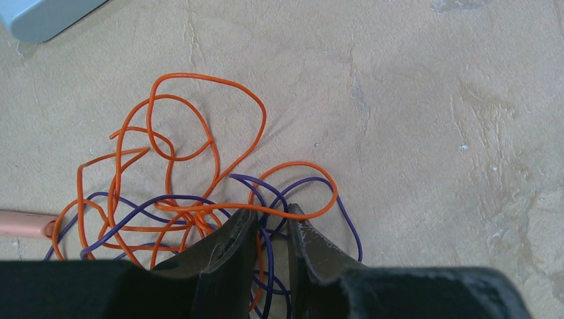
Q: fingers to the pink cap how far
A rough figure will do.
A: Right now, the pink cap is 5 inches from the gripper tips.
